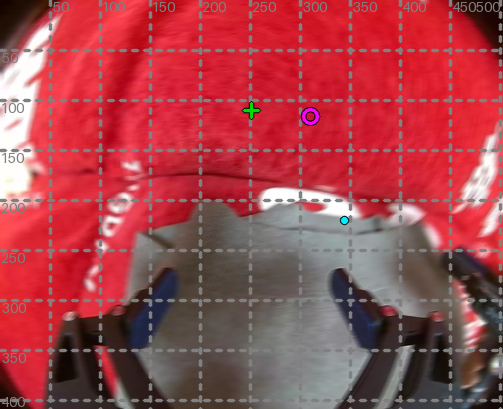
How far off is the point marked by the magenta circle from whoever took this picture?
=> 0.132 m
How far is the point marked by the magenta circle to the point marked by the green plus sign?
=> 0.046 m
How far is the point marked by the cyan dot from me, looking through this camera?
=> 0.211 m
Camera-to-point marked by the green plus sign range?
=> 0.133 m
